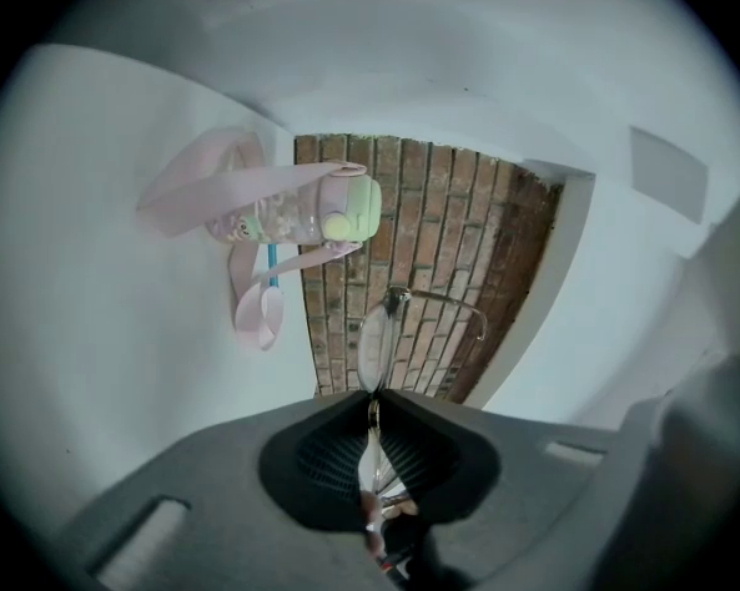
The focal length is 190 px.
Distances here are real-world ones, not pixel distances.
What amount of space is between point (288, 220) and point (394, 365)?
0.65m

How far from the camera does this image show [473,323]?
23.24 inches

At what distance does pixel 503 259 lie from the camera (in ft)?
1.56

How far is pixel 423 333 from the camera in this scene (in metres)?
0.61

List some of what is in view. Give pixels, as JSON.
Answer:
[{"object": "glasses", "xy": [376, 342]}]

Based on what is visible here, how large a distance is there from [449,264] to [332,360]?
51.1 cm

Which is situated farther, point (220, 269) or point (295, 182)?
point (220, 269)

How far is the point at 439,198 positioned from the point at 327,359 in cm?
61.8

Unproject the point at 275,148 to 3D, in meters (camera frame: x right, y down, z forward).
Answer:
(-0.173, -0.268, 0.276)

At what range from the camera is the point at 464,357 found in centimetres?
67.8

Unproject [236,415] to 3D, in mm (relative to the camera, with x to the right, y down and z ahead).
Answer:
(-199, 176, 216)

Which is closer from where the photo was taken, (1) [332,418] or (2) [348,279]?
(1) [332,418]

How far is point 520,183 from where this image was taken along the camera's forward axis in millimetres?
372

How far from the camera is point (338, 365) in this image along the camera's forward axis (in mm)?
676

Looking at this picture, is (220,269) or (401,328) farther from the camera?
(401,328)

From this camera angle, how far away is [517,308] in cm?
55.9

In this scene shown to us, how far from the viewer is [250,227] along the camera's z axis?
159mm

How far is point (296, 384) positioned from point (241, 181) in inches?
20.34
